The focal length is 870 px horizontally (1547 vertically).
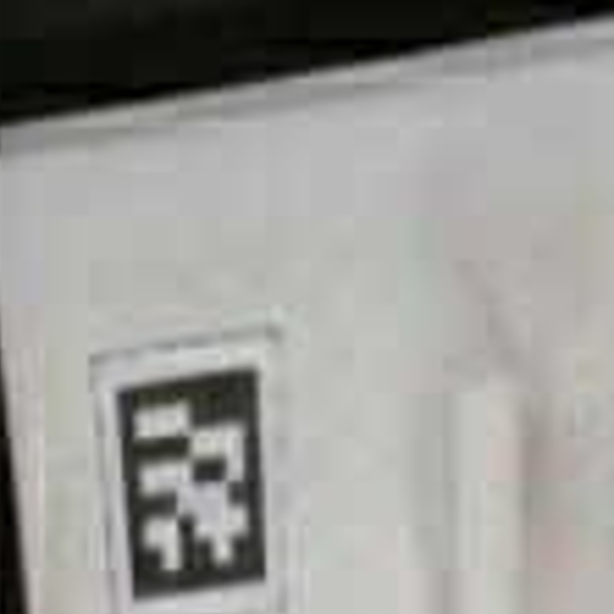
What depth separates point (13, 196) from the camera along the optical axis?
0.114 m

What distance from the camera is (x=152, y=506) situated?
12.5 cm

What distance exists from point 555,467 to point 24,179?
3.10 inches

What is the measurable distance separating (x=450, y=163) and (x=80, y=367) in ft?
0.175

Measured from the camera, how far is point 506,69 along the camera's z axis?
120 mm

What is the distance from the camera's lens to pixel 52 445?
0.398 ft

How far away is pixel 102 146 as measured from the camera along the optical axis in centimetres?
11.5

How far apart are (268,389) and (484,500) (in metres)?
0.031

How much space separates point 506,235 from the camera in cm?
12.3

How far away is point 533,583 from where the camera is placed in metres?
0.134

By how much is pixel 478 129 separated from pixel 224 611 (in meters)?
0.054

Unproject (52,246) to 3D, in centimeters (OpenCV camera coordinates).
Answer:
(-3.4, -0.5, 11.6)

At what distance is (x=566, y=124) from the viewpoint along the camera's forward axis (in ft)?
0.395

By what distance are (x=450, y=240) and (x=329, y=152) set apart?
0.72 inches

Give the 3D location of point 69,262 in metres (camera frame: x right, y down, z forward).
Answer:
(-0.032, -0.003, 0.117)

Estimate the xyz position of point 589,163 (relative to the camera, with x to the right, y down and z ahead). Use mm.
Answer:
(38, -11, 122)

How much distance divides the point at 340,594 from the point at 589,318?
4.2 cm

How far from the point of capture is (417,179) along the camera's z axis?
0.393ft
